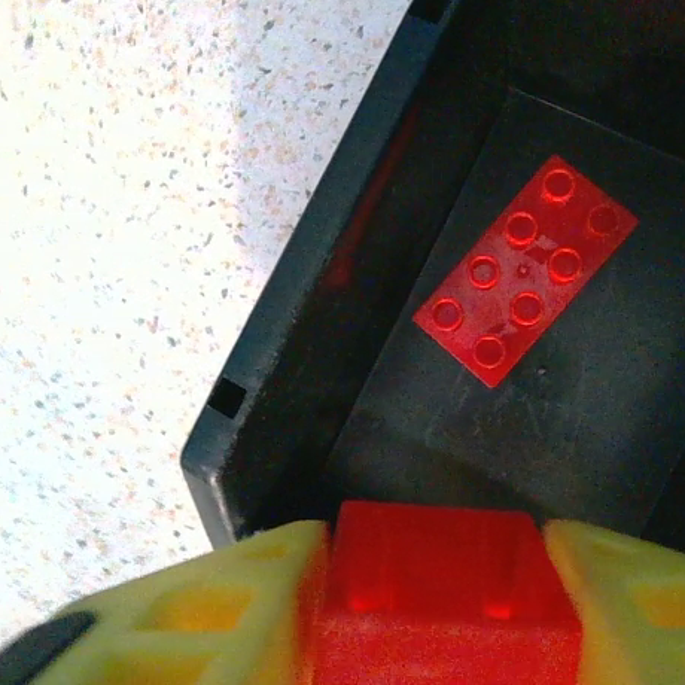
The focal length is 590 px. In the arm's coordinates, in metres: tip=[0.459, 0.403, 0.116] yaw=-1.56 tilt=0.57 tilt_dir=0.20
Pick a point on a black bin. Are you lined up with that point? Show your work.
Black bin: at (285, 373)
Spot straight below the gripper: (436, 550)
Error right in the image ≈ -0.035 m
Error up in the image ≈ 0.029 m
Image right, in the arm's axes = (cos(yaw), sin(yaw)) = (cos(-1.56), sin(-1.56)) = (0.011, -1.000)
Image up, in the arm's axes = (-sin(yaw), cos(yaw)) = (1.000, 0.011)
Move = error right · image right + error up · image up = -0.035 · (0.011, -1.000) + 0.029 · (1.000, 0.011) = (0.029, 0.035) m
Target = tip + move = (0.459, 0.403) + (0.029, 0.035) = (0.488, 0.438) m
Length of the move = √(0.029² + 0.035²) = 0.045 m
Lined up (within 0.02 m)? 0.045 ≥ 0.02, so no
